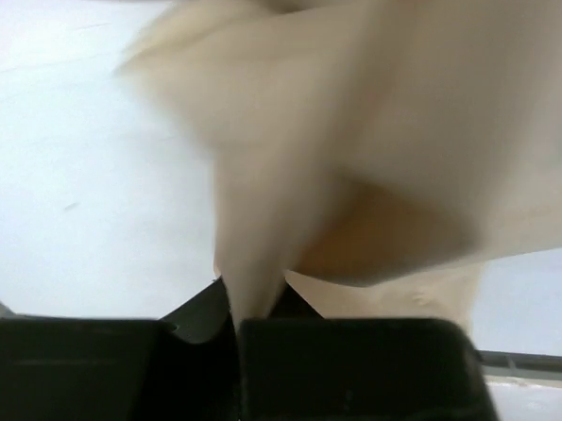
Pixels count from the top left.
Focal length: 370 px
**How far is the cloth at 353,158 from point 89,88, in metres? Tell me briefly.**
The distance of the cloth at 353,158 from point 89,88 is about 0.113 m.

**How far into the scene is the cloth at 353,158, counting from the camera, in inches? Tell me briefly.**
From the viewpoint of this photo, the cloth at 353,158 is 6.1 in away.

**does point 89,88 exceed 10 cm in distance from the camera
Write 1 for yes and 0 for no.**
1

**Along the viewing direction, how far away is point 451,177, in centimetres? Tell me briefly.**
The distance between the lens and point 451,177 is 15.3 cm.

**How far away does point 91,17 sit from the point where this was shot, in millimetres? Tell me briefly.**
Point 91,17 has a depth from the camera of 131 mm.

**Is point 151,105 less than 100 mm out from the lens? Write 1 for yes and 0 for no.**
0

